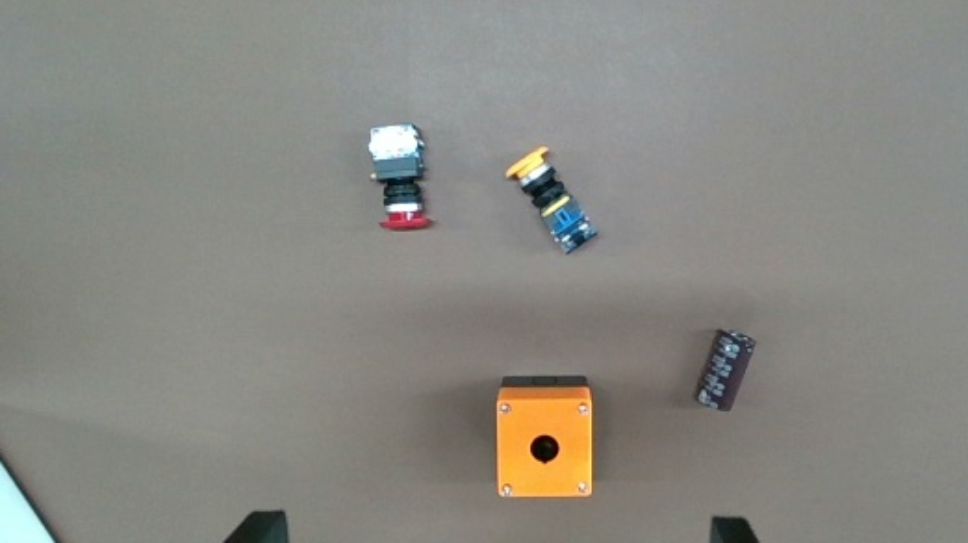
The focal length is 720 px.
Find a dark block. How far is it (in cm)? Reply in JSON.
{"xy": [726, 367], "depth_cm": 57.4}
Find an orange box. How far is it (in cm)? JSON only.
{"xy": [544, 440], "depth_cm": 55.5}
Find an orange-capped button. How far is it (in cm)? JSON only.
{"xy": [553, 197], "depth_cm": 54.9}
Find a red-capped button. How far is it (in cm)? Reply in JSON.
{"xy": [395, 180], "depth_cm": 55.0}
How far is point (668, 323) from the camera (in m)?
0.596
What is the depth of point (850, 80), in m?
0.565
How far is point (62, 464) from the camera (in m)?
0.610
